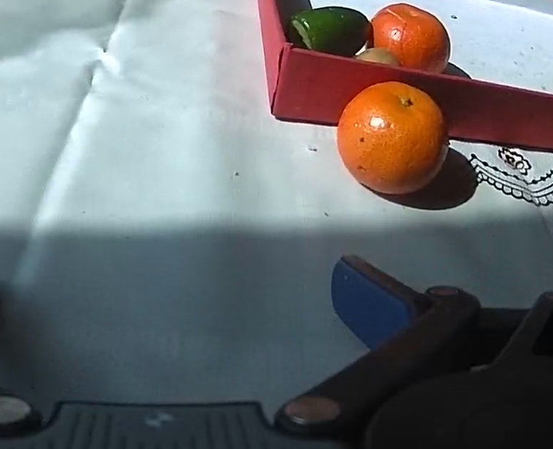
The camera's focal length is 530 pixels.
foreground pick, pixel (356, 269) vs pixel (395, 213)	Pixel (356, 269)
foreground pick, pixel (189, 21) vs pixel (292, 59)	Pixel (292, 59)
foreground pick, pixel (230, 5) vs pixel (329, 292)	Pixel (329, 292)
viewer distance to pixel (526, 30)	347 mm
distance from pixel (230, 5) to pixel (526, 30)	227 mm
